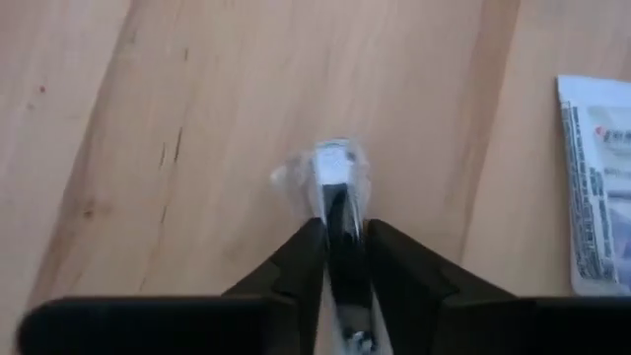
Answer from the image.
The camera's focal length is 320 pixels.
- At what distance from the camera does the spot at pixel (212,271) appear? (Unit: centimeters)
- Close to 10.9 centimeters.
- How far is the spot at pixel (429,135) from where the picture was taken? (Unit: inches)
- 4.7 inches or so.
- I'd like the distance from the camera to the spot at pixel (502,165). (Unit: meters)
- About 0.120 meters.
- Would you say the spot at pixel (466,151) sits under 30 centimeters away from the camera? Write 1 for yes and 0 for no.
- 1
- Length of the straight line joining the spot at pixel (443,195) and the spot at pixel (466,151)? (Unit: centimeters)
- roughly 1.9 centimeters
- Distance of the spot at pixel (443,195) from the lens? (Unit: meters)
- I'd estimate 0.117 meters.
